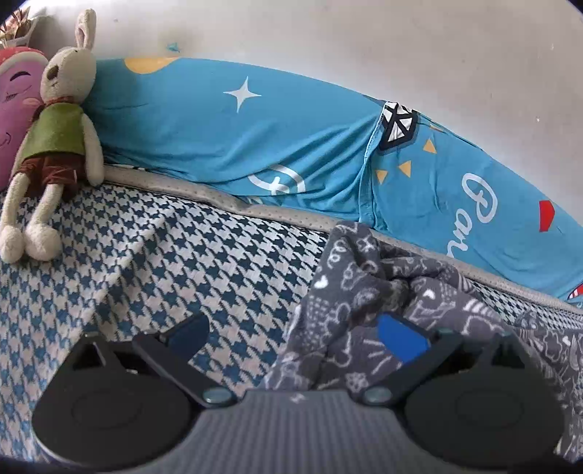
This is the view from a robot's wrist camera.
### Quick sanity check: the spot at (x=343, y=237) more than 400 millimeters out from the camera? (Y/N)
N

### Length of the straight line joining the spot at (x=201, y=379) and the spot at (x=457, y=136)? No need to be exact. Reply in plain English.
They're about 418 millimeters apart.

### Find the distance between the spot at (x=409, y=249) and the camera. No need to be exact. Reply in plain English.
About 346 millimeters.

